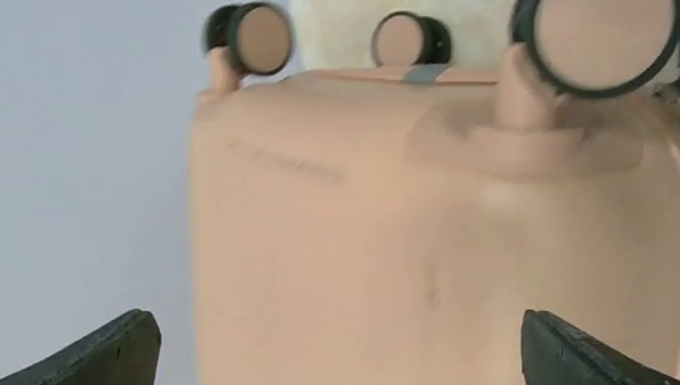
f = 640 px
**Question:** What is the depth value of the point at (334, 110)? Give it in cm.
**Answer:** 39.4 cm

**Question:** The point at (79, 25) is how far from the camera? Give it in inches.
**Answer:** 25.1 in

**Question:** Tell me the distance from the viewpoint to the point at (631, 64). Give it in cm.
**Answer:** 23.8 cm

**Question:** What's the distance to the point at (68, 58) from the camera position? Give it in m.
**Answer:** 0.621 m

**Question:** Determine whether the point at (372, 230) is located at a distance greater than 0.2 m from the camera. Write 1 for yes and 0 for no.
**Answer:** 1

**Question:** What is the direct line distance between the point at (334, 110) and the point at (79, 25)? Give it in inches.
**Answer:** 14.5 in

